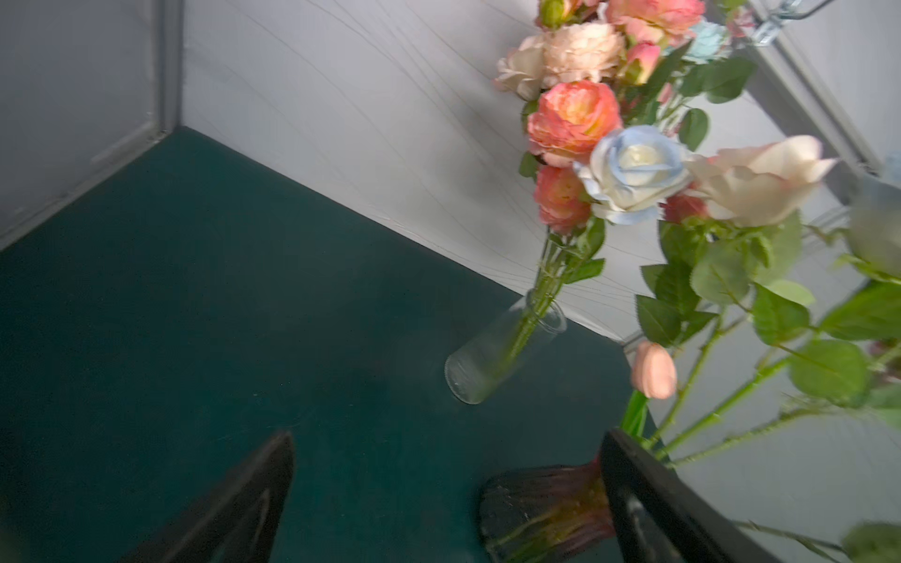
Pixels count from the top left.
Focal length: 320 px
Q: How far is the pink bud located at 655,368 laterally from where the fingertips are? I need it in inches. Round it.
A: Looks like 7 inches to the right.
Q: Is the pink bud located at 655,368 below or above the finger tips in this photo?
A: In the photo, the pink bud located at 655,368 is above the finger tips.
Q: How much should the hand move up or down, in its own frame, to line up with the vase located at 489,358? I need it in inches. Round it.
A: Go 9 inches down.
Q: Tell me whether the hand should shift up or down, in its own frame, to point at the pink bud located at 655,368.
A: The gripper should go down.
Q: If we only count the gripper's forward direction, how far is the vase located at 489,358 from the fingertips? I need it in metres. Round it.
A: Looks like 0.29 metres.
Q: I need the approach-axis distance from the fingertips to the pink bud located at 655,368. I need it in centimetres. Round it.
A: Estimated 14 centimetres.
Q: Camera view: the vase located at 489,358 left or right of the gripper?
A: Looks like right.
